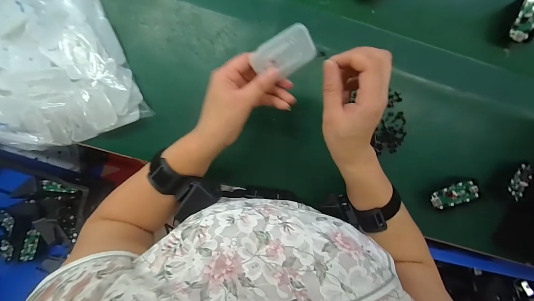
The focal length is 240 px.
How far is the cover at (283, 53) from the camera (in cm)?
27.3
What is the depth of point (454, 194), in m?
0.383
